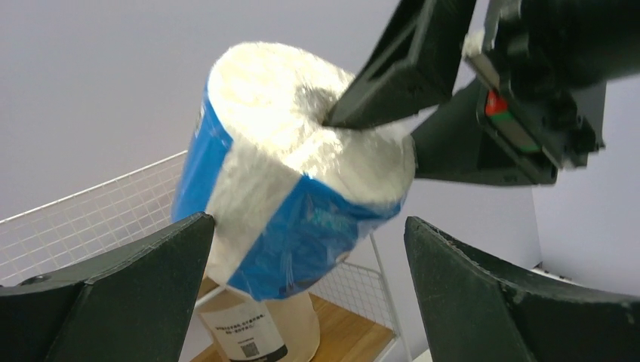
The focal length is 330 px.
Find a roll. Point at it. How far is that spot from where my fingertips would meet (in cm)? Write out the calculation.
Where the fingertips would meet: at (306, 222), depth ≈ 14.9 cm
Roll: at (294, 181), depth ≈ 12.0 cm
Forward = object depth − fingertip depth = 12.0 − 14.9 = -2.9 cm
Right of the fingertips ≈ -0.3 cm
Down from the fingertips ≈ -1.8 cm
Total distance = √(forward² + right² + down²) = √((-2.9)² + (-0.3)² + (-1.8)²) = 3.4 cm
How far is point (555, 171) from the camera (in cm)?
13.8
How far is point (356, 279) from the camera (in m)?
0.345
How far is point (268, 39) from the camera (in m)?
0.406
